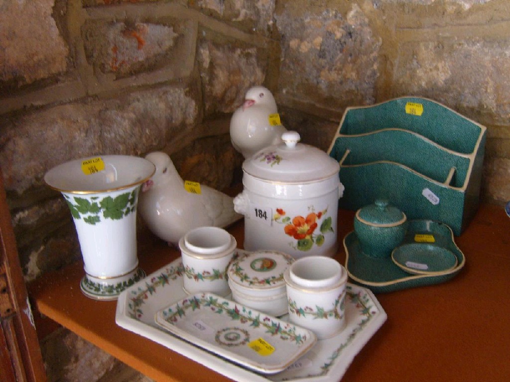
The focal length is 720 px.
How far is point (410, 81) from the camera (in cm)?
117.3
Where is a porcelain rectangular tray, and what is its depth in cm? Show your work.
Pixel: (236, 333)
Endpoints: (158, 311), (307, 351)
Apparent size = √((307 − 158)² + (351 − 311)²) = 154 px
Real size ≈ 18.6 cm
Distance from the camera = focal length × real size ÷ apparent size = 720 × 18.6 ÷ 154 = 87.0 cm
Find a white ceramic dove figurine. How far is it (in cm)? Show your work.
Pixel: (180, 204)
Endpoints: (142, 188), (231, 223)
Apparent size = √((231 − 142)² + (223 − 188)²) = 96 px
Real size ≈ 13.6 cm
Distance from the camera = focal length × real size ÷ apparent size = 720 × 13.6 ÷ 96 = 102.0 cm
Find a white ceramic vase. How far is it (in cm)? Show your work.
Pixel: (104, 217)
Endpoints: (98, 157), (112, 299)
Apparent size = √((112 − 98)² + (299 − 157)²) = 143 px
Real size ≈ 18.6 cm
Distance from the camera = focal length × real size ÷ apparent size = 720 × 18.6 ÷ 143 = 93.7 cm
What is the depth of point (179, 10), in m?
1.095
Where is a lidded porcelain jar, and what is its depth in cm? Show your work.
Pixel: (291, 199)
Endpoints: (284, 132), (297, 257)
Apparent size = √((297 − 284)² + (257 − 132)²) = 126 px
Real size ≈ 17.3 cm
Distance from the camera = focal length × real size ÷ apparent size = 720 × 17.3 ÷ 126 = 98.9 cm
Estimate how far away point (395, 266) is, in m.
1.006
